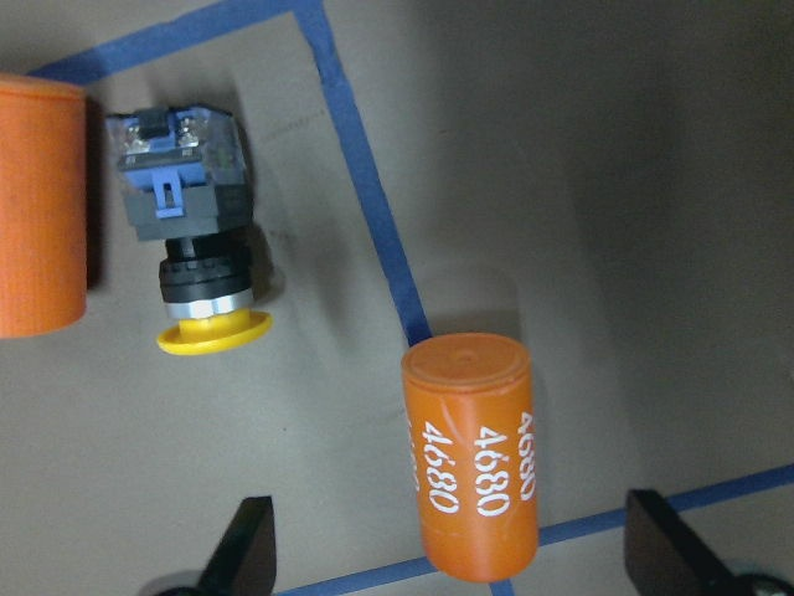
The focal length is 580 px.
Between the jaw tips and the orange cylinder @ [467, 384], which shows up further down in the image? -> The jaw tips are further down in the image.
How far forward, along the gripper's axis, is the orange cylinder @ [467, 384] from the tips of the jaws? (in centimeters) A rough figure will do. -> 3 cm ahead.
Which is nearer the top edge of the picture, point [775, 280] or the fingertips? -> Point [775, 280] is nearer the top of the picture than the fingertips.
